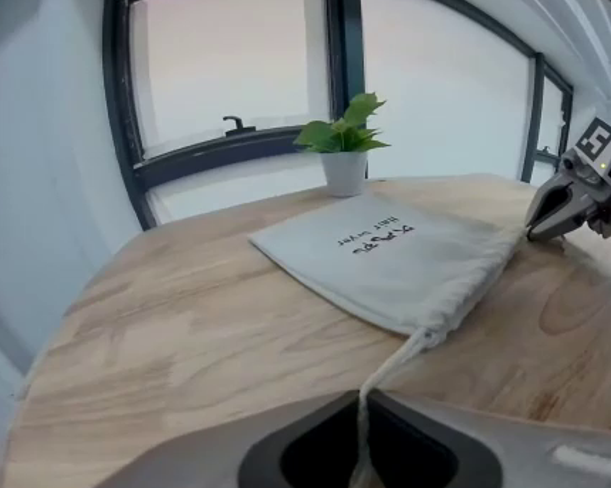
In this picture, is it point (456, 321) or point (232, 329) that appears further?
point (232, 329)

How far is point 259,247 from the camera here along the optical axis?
28.3cm

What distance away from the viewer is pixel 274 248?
0.264 metres

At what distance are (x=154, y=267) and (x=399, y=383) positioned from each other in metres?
0.352

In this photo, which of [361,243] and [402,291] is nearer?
[402,291]

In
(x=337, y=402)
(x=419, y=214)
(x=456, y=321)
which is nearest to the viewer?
(x=337, y=402)

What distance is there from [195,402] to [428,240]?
0.261 metres

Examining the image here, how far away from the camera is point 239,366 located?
12.4cm

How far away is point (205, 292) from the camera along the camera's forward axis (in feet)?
0.696

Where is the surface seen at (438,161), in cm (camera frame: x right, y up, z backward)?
(71.6, 50.3, -105.8)

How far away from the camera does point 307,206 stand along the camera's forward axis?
0.443 metres

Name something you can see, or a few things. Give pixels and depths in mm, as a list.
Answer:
- gathered bag (391, 260): 199 mm

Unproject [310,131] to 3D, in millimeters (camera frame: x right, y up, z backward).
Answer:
(3, 219, -410)

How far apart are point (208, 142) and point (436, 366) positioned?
3.122ft

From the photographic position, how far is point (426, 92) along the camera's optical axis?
2.982 ft

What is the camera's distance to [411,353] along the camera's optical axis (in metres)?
0.111

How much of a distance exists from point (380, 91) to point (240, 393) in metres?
1.150

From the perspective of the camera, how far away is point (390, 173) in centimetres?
101.7
